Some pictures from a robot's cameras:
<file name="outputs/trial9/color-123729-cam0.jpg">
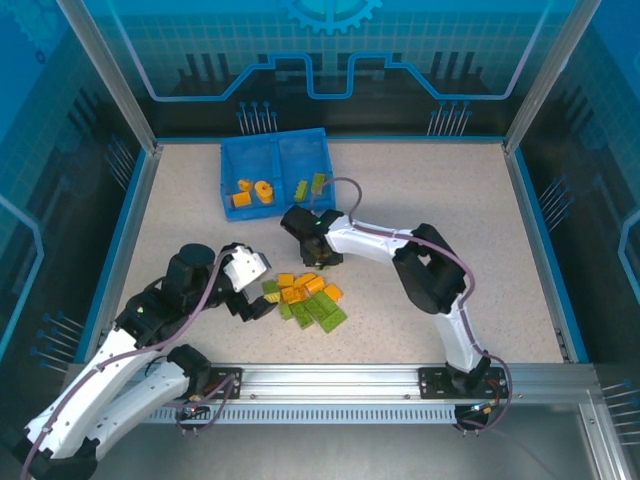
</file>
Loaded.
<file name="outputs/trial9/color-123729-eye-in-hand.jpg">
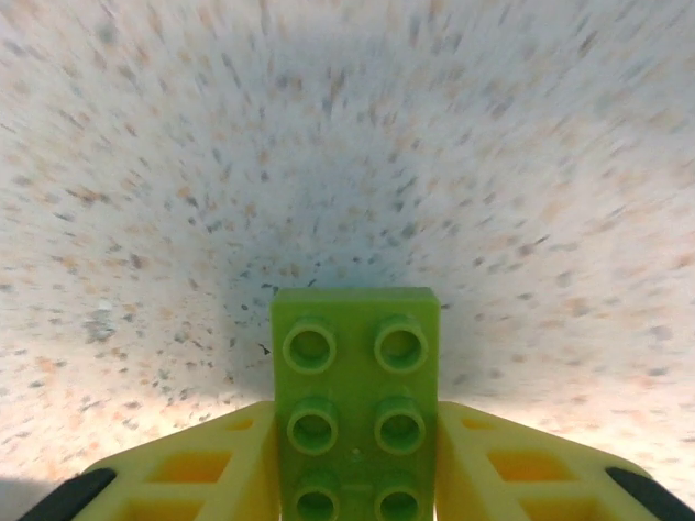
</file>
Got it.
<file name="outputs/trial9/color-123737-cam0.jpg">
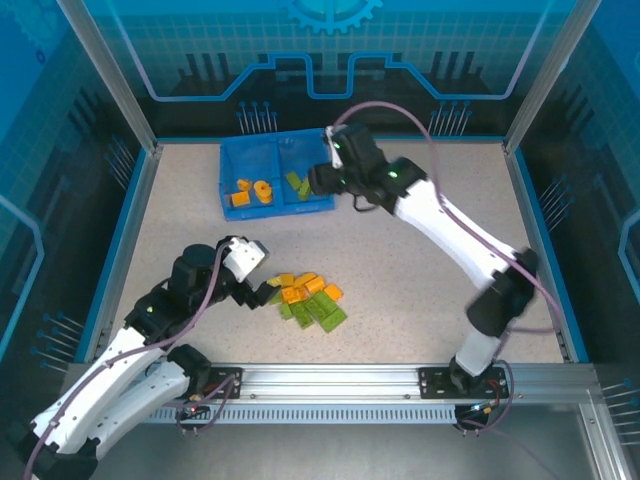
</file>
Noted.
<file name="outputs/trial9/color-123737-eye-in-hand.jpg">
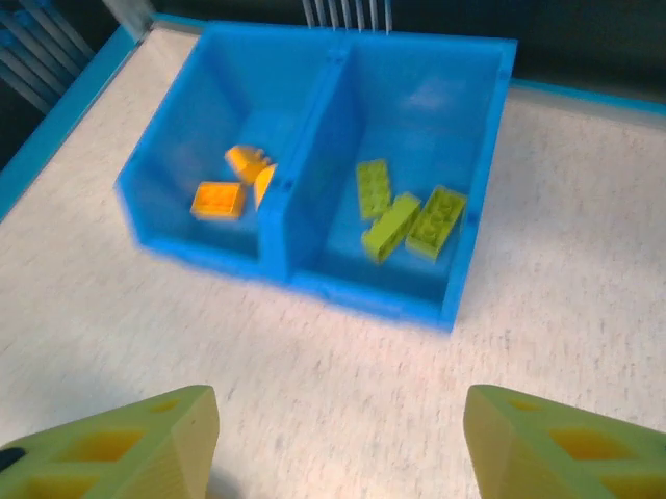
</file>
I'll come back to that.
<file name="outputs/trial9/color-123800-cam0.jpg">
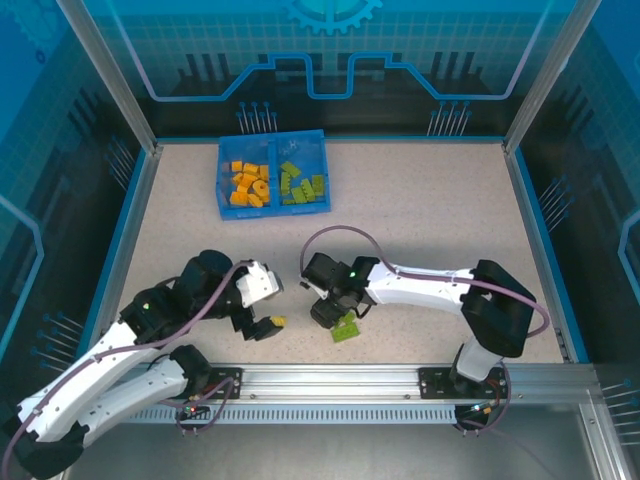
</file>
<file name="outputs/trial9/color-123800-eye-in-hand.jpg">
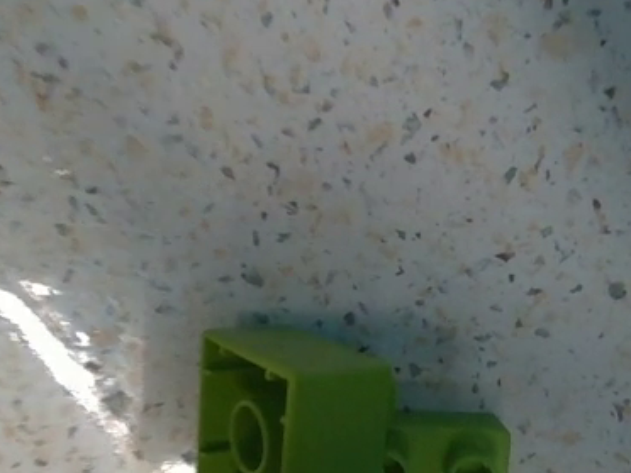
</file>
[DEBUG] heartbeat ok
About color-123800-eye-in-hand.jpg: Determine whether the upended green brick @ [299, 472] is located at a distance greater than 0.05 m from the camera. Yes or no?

yes

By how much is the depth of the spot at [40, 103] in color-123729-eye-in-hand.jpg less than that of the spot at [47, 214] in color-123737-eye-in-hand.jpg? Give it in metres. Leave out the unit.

0.406

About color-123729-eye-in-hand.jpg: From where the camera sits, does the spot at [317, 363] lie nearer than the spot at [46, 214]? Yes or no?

yes

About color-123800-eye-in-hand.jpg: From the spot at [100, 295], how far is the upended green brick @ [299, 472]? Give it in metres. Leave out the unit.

0.056

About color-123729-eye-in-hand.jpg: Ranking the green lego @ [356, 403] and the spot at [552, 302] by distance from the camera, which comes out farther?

spot at [552, 302]

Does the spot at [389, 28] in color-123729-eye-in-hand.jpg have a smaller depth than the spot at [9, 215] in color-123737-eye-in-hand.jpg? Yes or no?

yes

